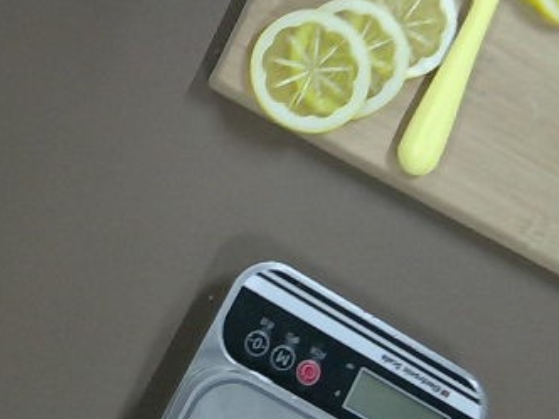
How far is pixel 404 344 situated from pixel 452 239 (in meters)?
0.068

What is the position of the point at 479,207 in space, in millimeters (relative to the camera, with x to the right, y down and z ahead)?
(101, -1, 417)

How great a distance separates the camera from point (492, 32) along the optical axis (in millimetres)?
424

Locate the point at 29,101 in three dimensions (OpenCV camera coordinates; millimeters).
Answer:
(-118, -51, 361)

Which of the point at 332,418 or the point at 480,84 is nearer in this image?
the point at 332,418

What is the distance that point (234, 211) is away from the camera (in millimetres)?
391

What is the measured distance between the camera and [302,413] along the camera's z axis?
361 mm

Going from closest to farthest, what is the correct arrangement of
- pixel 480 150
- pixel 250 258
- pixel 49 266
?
pixel 49 266 → pixel 250 258 → pixel 480 150

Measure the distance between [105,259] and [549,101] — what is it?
24.6 cm

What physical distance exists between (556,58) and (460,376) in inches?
6.90

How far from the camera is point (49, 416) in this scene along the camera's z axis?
14.11 inches

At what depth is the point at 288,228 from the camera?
400 mm

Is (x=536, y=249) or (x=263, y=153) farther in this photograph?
(x=536, y=249)

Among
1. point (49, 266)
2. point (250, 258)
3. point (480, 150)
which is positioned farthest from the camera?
point (480, 150)

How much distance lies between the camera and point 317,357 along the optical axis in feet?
1.243

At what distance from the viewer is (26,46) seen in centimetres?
36.1

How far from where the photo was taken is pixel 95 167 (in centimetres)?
37.0

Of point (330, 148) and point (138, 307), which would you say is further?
point (330, 148)

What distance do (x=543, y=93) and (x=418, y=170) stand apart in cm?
8.7

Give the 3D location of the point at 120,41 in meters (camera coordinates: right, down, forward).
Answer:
(-0.077, -0.082, 0.376)

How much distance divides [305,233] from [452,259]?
0.083m

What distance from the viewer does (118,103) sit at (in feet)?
1.229

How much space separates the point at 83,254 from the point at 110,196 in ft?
0.102
